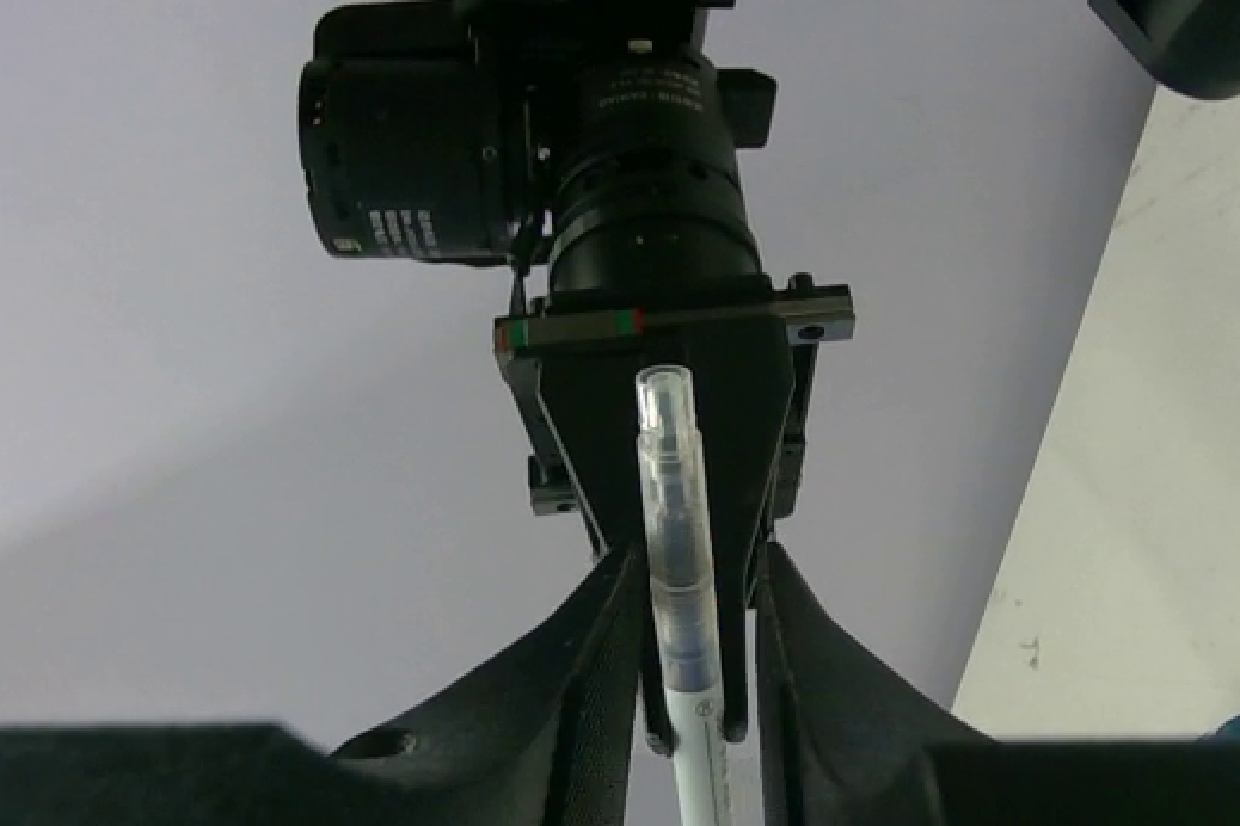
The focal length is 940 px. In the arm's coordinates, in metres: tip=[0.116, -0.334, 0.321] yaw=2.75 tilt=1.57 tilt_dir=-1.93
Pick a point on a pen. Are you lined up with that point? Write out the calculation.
Pen: at (674, 566)
Where the gripper would land if lowered straight down: (697, 605)
Offset right in the picture ≈ 0.011 m (measured parallel to the ground, though from here the point appears left of the landing spot)
Offset up in the picture ≈ 0.000 m
Picture right, in the arm's axes = (cos(yaw), sin(yaw)) = (cos(2.75), sin(2.75)) = (-0.924, 0.382)
Picture up, in the arm's axes = (-sin(yaw), cos(yaw)) = (-0.382, -0.924)
Move = offset right × picture right + offset up × picture up = 0.011 × (-0.924, 0.382) + 0.000 × (-0.382, -0.924) = (-0.010, 0.004) m
Target = tip + move = (0.116, -0.334) + (-0.010, 0.004) = (0.106, -0.330) m
Length of the move = √((-0.010)² + 0.004²) = 0.011 m
Lined up (within 0.02 m)? 0.011 < 0.02, so yes
